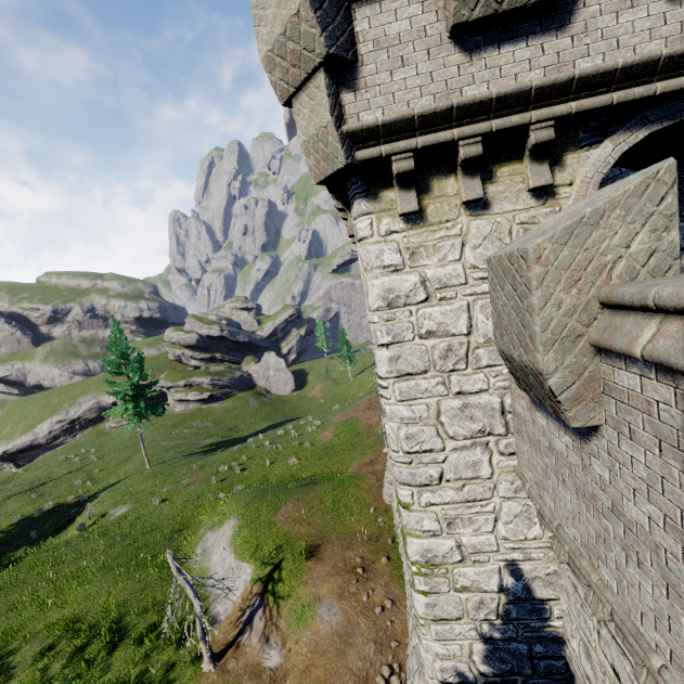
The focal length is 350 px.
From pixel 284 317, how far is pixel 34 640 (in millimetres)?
64061

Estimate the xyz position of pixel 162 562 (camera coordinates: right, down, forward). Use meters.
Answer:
(-9.82, 12.00, 18.87)

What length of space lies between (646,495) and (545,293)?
1.84 m

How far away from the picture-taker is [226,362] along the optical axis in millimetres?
67632

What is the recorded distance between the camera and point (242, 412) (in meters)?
55.9

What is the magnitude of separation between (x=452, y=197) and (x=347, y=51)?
257 centimetres

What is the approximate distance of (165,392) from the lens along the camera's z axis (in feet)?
205

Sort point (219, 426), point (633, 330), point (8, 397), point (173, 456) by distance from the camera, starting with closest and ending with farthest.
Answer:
point (633, 330) → point (173, 456) → point (219, 426) → point (8, 397)

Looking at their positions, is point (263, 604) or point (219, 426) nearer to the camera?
point (263, 604)

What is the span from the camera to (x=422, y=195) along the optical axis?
5.66 meters

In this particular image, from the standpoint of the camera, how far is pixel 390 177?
5.67 metres

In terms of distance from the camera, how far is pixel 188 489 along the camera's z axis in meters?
26.8

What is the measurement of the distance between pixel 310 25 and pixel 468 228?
3.59 metres

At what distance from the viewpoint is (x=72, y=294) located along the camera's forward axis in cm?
7685

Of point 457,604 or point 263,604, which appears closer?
point 457,604

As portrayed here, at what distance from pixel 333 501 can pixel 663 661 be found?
1661 centimetres

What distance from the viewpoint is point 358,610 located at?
1222 cm

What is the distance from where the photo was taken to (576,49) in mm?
4704

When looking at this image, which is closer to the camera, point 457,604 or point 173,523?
point 457,604

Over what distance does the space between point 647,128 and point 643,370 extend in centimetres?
465

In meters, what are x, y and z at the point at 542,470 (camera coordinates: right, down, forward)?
(2.88, 1.86, 5.01)

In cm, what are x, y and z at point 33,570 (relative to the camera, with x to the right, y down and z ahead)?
(-1762, 1304, 1968)

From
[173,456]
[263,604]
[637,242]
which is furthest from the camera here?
[173,456]
